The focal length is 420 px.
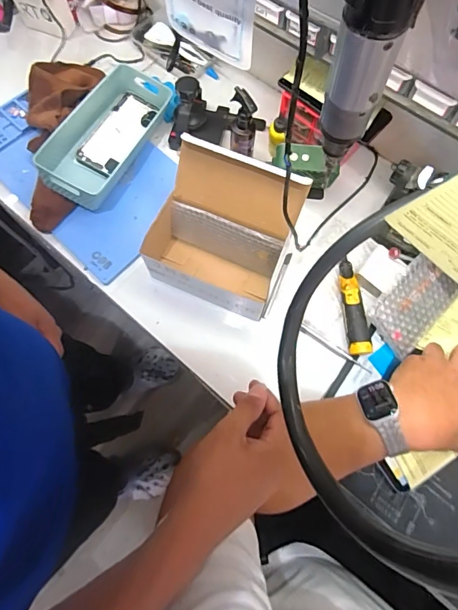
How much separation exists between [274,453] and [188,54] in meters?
0.671

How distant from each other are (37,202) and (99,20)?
1.304 ft

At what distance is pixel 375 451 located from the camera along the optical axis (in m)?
0.482

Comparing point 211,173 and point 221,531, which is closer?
point 221,531

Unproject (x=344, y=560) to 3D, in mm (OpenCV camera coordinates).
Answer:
(172, 354, 700)

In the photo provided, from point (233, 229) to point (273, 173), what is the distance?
0.112 metres

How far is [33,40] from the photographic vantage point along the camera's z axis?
2.410 ft

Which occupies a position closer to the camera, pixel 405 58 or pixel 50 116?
pixel 405 58

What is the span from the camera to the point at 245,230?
55.5 centimetres

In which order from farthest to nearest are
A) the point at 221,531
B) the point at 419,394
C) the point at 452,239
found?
the point at 419,394
the point at 221,531
the point at 452,239

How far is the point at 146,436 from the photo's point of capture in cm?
131.0

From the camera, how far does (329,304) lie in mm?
620

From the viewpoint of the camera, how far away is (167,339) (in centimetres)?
61.0

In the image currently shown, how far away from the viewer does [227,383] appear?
0.590 m

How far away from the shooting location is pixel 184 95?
59.3 cm

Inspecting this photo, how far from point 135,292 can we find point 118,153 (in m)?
0.230

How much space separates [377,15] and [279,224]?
38.1cm

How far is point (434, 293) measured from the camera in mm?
600

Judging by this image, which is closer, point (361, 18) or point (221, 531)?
point (361, 18)

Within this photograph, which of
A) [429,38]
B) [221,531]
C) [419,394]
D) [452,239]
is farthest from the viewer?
[419,394]

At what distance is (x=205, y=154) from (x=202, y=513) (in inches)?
14.81

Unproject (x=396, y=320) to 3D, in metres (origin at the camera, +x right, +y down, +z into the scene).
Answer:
(0.233, 0.011, 0.584)

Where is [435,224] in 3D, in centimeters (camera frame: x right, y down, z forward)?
(14.8, -6.1, 28.6)
